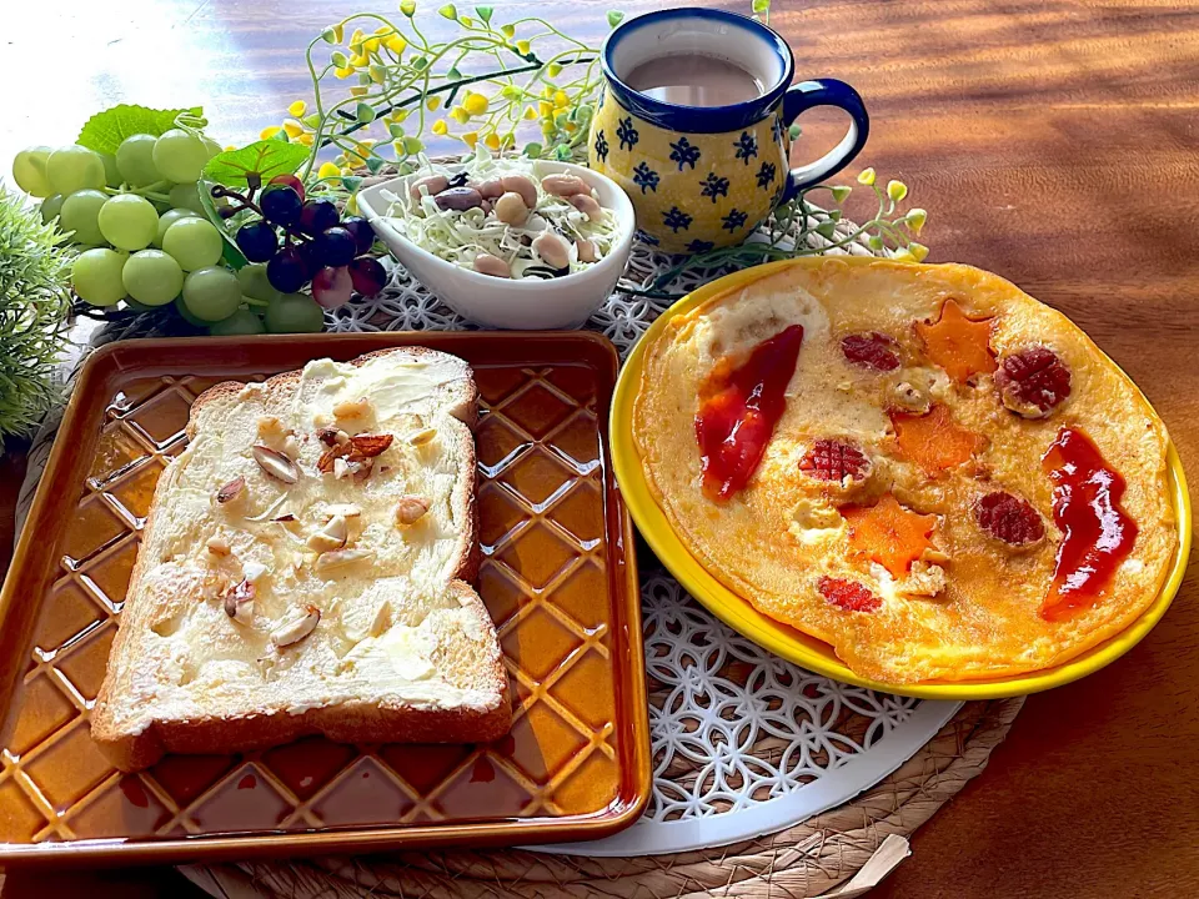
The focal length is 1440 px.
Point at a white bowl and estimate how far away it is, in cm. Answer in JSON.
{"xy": [513, 292], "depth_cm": 56.1}
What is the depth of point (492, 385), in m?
0.579
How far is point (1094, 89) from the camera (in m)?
0.772
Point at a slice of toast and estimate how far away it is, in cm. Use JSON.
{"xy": [312, 572], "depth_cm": 49.2}
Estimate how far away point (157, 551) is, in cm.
50.1
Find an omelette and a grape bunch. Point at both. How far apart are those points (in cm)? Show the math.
Omelette: pixel (911, 467), depth ≈ 52.3 cm
Grape bunch: pixel (155, 234), depth ≈ 57.4 cm
Difference across the image ≈ 30.4 cm
Depth difference = 57.4 - 52.3 = 5.1 cm
Straight-line distance = sqrt(difference across the image^2 + depth difference^2) = sqrt(30.4^2 + 5.1^2) = 30.8 cm
